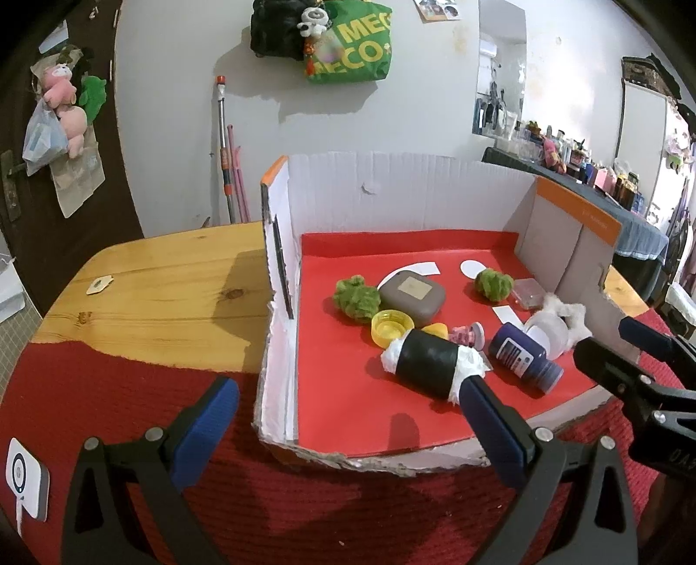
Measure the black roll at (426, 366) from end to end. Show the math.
Real span ~ 3.3 cm
Opposite edges: (419, 389), (437, 336)
Apparent span = sqrt((437 - 419)**2 + (389 - 336)**2) = 56 px
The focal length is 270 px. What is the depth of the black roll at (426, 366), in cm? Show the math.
Distance = focal length * real span / apparent span = 270 * 3.3 / 56 = 15.9 cm
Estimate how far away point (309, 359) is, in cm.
17.4
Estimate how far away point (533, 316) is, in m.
0.178
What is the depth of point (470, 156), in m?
1.083
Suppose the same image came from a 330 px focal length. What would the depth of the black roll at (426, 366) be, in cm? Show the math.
Distance = focal length * real span / apparent span = 330 * 3.3 / 56 = 19.4 cm
